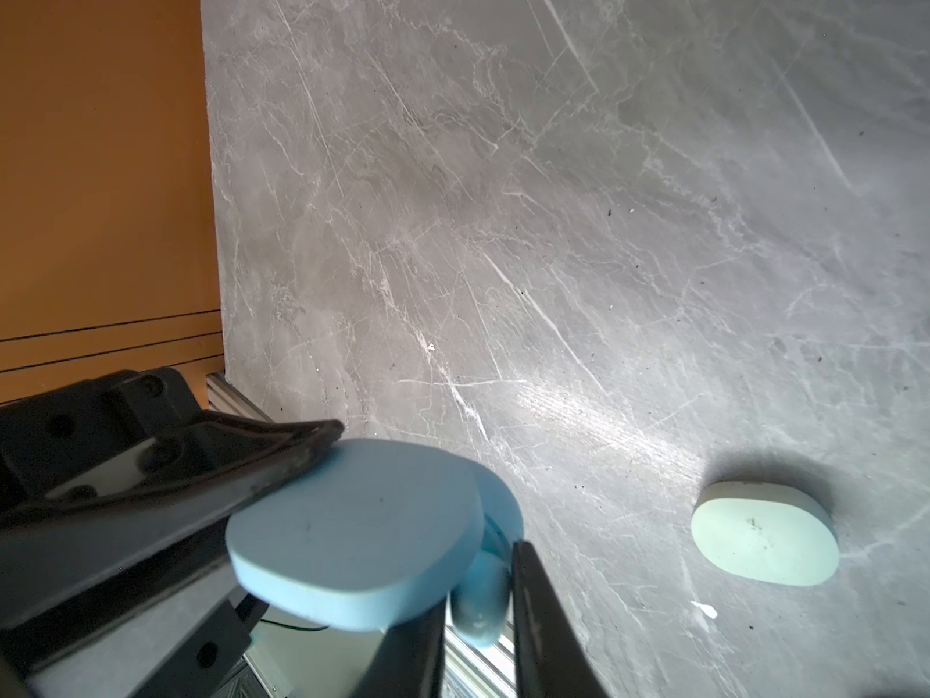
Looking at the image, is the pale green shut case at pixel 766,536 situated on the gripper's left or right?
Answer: right
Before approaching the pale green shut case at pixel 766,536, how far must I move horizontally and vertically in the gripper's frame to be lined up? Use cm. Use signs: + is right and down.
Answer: [13.9, 7.5]
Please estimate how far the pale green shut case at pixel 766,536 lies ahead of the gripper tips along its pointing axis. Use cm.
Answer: 6.3
